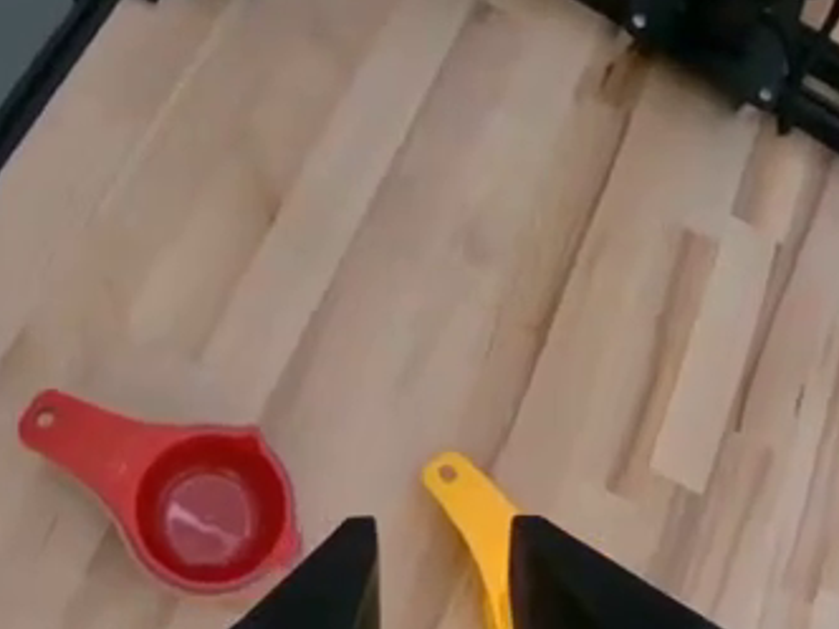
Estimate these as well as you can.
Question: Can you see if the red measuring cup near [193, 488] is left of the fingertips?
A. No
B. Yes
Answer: B

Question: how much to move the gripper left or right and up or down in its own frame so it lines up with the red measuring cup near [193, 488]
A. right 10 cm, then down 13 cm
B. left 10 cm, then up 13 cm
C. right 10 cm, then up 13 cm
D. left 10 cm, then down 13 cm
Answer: D

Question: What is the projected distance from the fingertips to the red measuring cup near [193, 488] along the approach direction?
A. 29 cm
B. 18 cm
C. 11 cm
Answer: A

